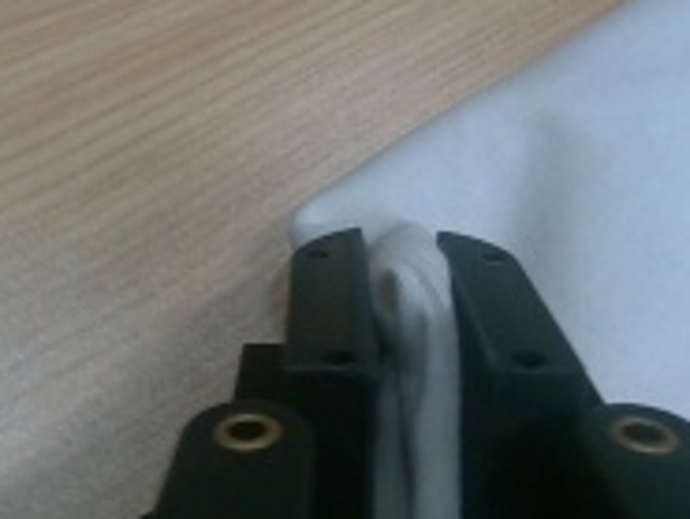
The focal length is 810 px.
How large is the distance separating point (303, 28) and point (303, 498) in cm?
10.0

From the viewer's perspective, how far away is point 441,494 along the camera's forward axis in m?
0.082

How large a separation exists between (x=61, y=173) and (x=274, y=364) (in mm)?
55

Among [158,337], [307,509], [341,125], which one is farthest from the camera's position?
[341,125]

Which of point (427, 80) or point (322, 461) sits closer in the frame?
point (322, 461)

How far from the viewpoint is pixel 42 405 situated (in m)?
0.103

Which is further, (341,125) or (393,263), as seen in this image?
(341,125)

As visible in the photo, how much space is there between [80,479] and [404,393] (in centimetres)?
4.3

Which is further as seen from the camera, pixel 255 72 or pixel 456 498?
pixel 255 72

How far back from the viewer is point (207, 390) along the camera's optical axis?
10.8cm

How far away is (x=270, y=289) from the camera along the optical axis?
0.382ft

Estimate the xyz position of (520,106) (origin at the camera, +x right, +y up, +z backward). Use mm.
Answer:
(28, 25, -132)

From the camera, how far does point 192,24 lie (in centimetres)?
13.8

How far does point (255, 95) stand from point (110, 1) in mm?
31

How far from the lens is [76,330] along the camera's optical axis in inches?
4.28

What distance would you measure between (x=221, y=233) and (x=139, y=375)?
0.081ft

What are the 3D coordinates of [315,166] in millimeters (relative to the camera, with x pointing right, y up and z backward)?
(-5, 15, -127)

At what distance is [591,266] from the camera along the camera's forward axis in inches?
4.40

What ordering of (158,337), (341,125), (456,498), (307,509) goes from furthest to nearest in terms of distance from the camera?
(341,125) > (158,337) > (456,498) > (307,509)

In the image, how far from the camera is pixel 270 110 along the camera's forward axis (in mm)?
132

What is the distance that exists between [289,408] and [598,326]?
48 millimetres

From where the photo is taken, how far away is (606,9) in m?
0.158

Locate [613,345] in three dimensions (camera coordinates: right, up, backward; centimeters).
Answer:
(3.4, -1.1, -10.3)
